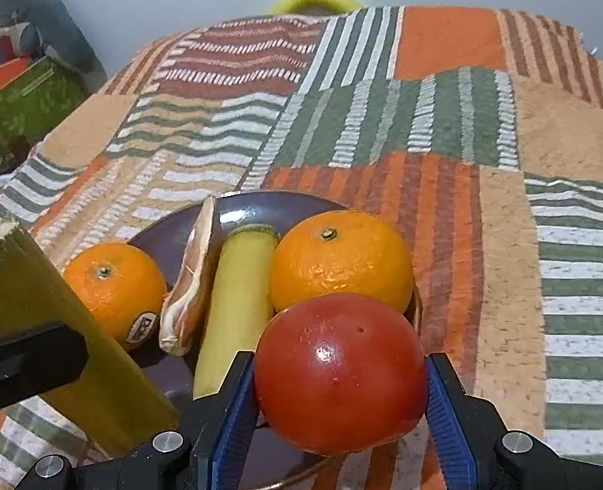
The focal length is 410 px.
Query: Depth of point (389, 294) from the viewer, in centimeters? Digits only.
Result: 16.9
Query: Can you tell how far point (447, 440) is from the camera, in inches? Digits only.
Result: 3.3
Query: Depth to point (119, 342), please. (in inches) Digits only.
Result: 7.5
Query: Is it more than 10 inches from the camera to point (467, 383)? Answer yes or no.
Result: No.
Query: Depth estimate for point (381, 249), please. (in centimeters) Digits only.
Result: 17.2
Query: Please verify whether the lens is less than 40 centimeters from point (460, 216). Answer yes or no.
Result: Yes.
